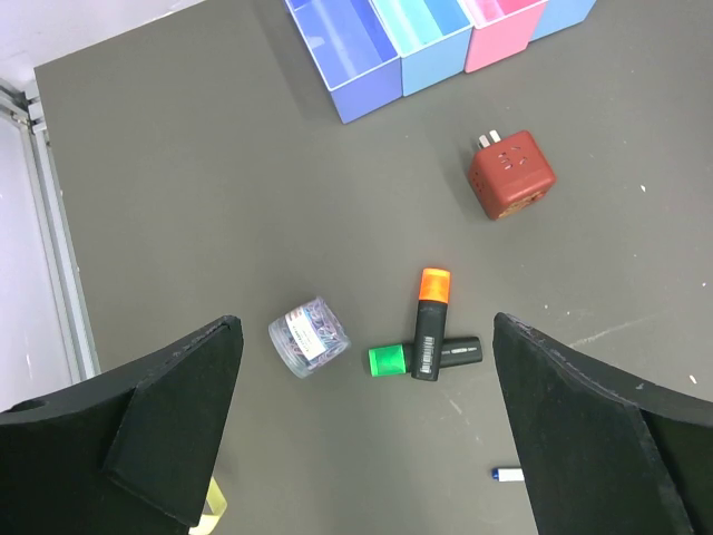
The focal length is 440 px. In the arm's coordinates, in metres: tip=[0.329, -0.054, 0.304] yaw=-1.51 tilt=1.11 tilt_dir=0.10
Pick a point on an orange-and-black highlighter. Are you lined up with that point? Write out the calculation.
Orange-and-black highlighter: at (435, 292)
Spot straight below the gripper: (395, 355)
Gap right in the picture ≈ 0.039 m
Gap up in the picture ≈ 0.058 m
Picture right, in the arm's axes = (cos(yaw), sin(yaw)) = (cos(-1.51), sin(-1.51)) = (0.061, -0.998)
Picture up, in the arm's axes = (-sin(yaw), cos(yaw)) = (0.998, 0.061)
Move = gap right × picture right + gap up × picture up = 0.039 × (0.061, -0.998) + 0.058 × (0.998, 0.061) = (0.060, -0.035) m
New position = tip + move = (0.329, -0.054) + (0.060, -0.035) = (0.389, -0.089) m
Distance to move = √(0.060² + (-0.035)²) = 0.069 m
Lined up (within 0.02 m)? 0.069 ≥ 0.02, so no
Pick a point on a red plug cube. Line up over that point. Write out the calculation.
Red plug cube: at (510, 175)
Spot straight below the gripper: (395, 355)
Gap right in the picture ≈ 0.108 m
Gap up in the picture ≈ 0.154 m
Picture right, in the arm's axes = (cos(yaw), sin(yaw)) = (cos(-1.51), sin(-1.51)) = (0.061, -0.998)
Picture up, in the arm's axes = (-sin(yaw), cos(yaw)) = (0.998, 0.061)
Move = gap right × picture right + gap up × picture up = 0.108 × (0.061, -0.998) + 0.154 × (0.998, 0.061) = (0.160, -0.098) m
New position = tip + move = (0.329, -0.054) + (0.160, -0.098) = (0.489, -0.152) m
Distance to move = √(0.160² + (-0.098)²) = 0.188 m
Already lined up (within 0.02 m)? 0.188 ≥ 0.02, so no
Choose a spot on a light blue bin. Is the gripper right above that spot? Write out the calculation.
Light blue bin: at (429, 27)
Spot straight below the gripper: (395, 355)
Gap right in the picture ≈ 0.046 m
Gap up in the picture ≈ 0.355 m
Picture right, in the arm's axes = (cos(yaw), sin(yaw)) = (cos(-1.51), sin(-1.51)) = (0.061, -0.998)
Picture up, in the arm's axes = (-sin(yaw), cos(yaw)) = (0.998, 0.061)
Move = gap right × picture right + gap up × picture up = 0.046 × (0.061, -0.998) + 0.355 × (0.998, 0.061) = (0.357, -0.024) m
New position = tip + move = (0.329, -0.054) + (0.357, -0.024) = (0.686, -0.078) m
Distance to move = √(0.357² + (-0.024)²) = 0.358 m
Lined up (within 0.02 m)? 0.358 ≥ 0.02, so no
